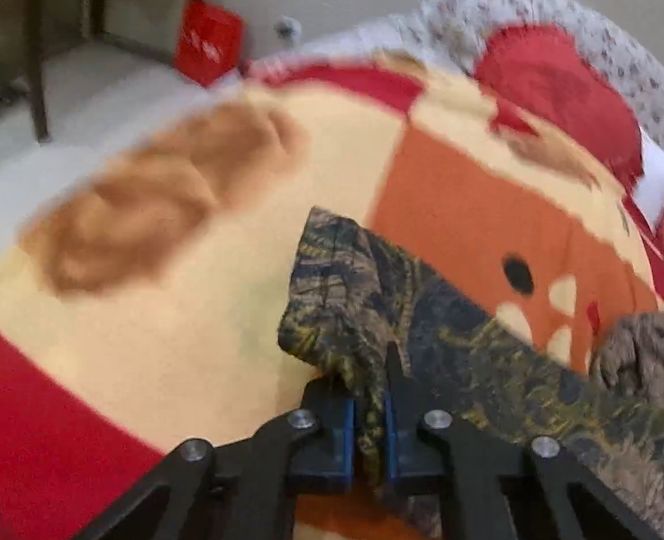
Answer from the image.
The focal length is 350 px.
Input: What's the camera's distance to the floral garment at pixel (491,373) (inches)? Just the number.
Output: 6.0
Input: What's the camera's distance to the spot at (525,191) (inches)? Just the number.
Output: 10.2
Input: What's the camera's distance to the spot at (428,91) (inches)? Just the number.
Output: 12.4
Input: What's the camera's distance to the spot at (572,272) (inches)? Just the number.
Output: 8.9
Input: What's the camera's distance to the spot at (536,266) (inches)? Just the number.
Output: 8.8
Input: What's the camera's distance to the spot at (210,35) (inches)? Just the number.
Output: 41.6
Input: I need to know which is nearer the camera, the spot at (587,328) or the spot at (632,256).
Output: spot at (587,328)
